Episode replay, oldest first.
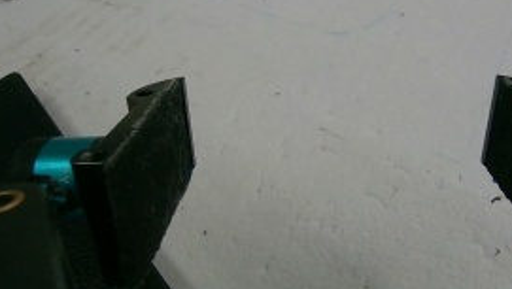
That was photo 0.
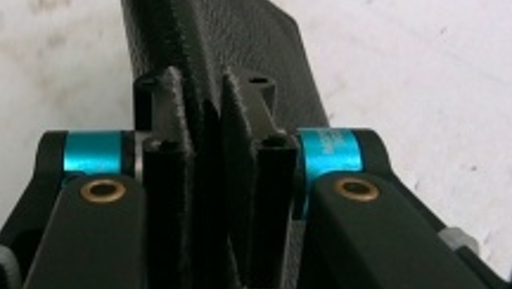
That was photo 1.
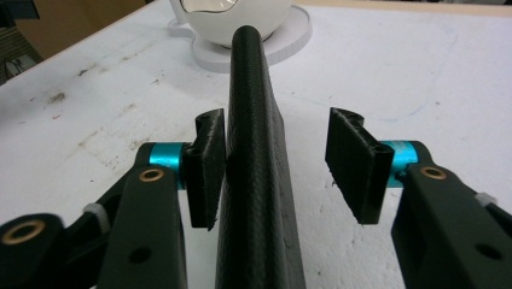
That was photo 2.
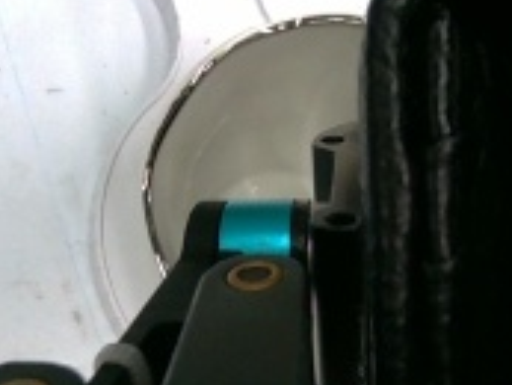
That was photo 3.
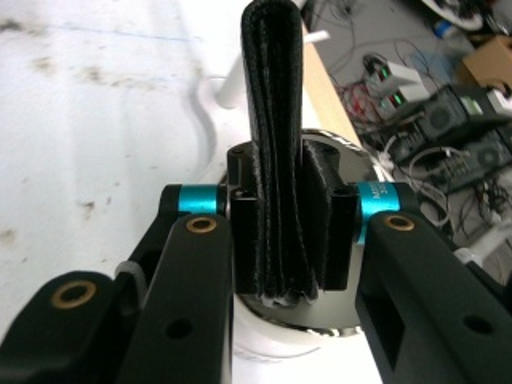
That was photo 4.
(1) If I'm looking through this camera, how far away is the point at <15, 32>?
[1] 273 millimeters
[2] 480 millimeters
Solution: 1
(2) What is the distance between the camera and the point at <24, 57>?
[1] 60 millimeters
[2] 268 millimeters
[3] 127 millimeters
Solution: 2
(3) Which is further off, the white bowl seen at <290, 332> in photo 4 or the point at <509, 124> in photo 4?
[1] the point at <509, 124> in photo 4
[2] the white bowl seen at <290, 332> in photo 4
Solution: 1
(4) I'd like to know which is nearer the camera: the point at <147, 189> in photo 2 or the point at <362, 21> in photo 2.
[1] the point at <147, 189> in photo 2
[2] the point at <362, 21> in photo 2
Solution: 1
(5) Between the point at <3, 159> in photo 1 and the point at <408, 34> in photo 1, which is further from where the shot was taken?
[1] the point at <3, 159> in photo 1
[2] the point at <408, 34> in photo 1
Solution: 2
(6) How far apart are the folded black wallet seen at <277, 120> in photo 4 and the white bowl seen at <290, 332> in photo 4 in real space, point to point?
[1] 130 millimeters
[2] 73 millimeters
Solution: 1
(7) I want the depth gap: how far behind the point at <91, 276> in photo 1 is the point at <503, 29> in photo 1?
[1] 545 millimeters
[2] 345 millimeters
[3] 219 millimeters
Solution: 3
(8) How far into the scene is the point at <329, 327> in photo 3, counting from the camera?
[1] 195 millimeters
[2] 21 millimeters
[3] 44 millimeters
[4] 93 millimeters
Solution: 4
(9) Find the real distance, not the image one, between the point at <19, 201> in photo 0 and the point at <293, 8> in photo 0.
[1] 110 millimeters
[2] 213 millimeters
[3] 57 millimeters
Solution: 2
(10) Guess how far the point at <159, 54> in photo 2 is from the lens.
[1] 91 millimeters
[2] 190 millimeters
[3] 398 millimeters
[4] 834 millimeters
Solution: 3
